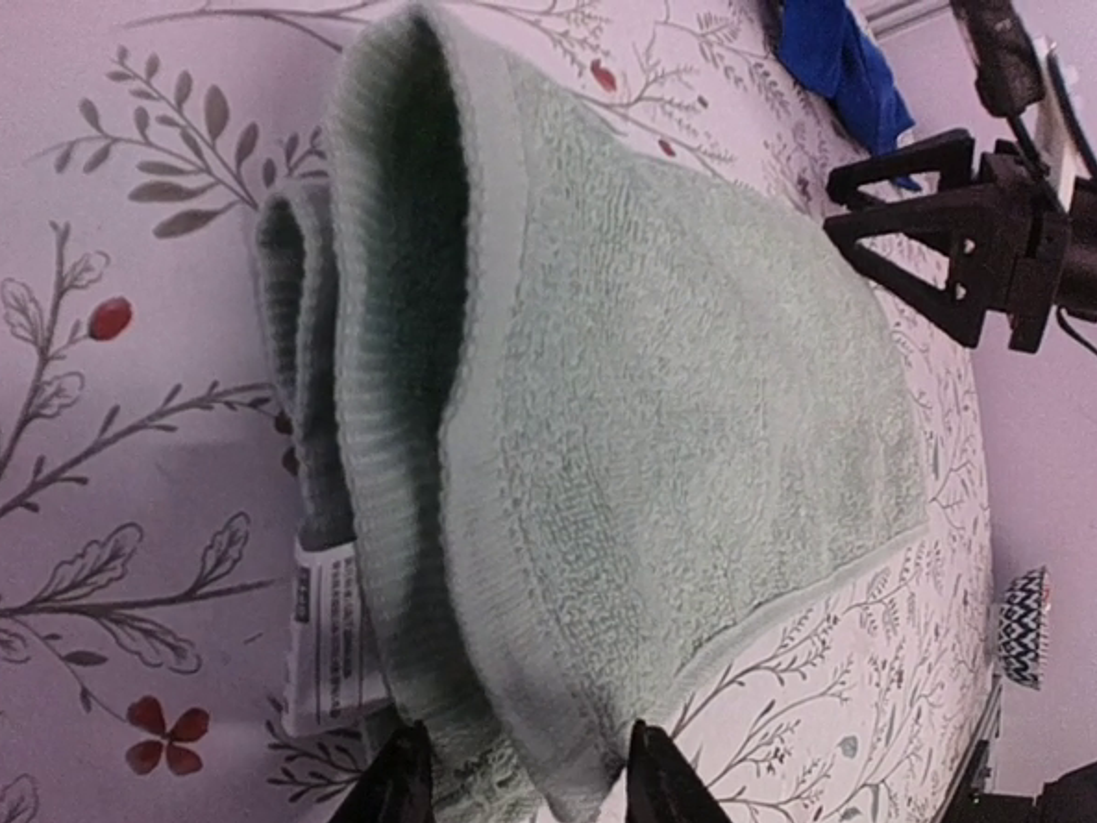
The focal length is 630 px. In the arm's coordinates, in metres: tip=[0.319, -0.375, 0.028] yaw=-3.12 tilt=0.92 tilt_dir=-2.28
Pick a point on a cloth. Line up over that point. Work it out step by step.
Cloth: pixel (827, 54)
Going straight down, the gripper lands at: (530, 753)
Error right in the image ≈ 0.189 m
Error up in the image ≈ 0.271 m
Image right, in the arm's axes = (cos(yaw), sin(yaw)) = (cos(-3.12), sin(-3.12)) = (-1.000, -0.022)
Image up, in the arm's axes = (-sin(yaw), cos(yaw)) = (0.022, -1.000)
Move = error right · image right + error up · image up = 0.189 · (-1.000, -0.022) + 0.271 · (0.022, -1.000) = (-0.183, -0.275) m
Goal = tip + move = (0.319, -0.375) + (-0.183, -0.275) = (0.136, -0.650) m
Length of the move = √((-0.183)² + (-0.275)²) = 0.330 m
Lined up before moving (within 0.02 m)? 0.330 ≥ 0.02, so no
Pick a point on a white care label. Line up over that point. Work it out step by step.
White care label: pixel (335, 688)
Going straight down, the gripper lands at: (530, 753)
Error right in the image ≈ -0.027 m
Error up in the image ≈ 0.011 m
Image right, in the arm's axes = (cos(yaw), sin(yaw)) = (cos(-3.12), sin(-3.12)) = (-1.000, -0.022)
Image up, in the arm's axes = (-sin(yaw), cos(yaw)) = (0.022, -1.000)
Move = error right · image right + error up · image up = -0.027 · (-1.000, -0.022) + 0.011 · (0.022, -1.000) = (0.027, -0.010) m
Goal = tip + move = (0.319, -0.375) + (0.027, -0.010) = (0.346, -0.385) m
Length of the move = √(0.027² + (-0.010)²) = 0.029 m
Lined up before moving (within 0.02 m)? 0.029 ≥ 0.02, so no
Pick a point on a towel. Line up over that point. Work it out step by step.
Towel: pixel (628, 433)
Going straight down, the gripper lands at: (530, 753)
Error right in the image ≈ 0.021 m
Error up in the image ≈ 0.055 m
Image right, in the arm's axes = (cos(yaw), sin(yaw)) = (cos(-3.12), sin(-3.12)) = (-1.000, -0.022)
Image up, in the arm's axes = (-sin(yaw), cos(yaw)) = (0.022, -1.000)
Move = error right · image right + error up · image up = 0.021 · (-1.000, -0.022) + 0.055 · (0.022, -1.000) = (-0.020, -0.055) m
Goal = tip + move = (0.319, -0.375) + (-0.020, -0.055) = (0.299, -0.430) m
Length of the move = √((-0.020)² + (-0.055)²) = 0.059 m
Lined up before moving (within 0.02 m)? 0.059 ≥ 0.02, so no
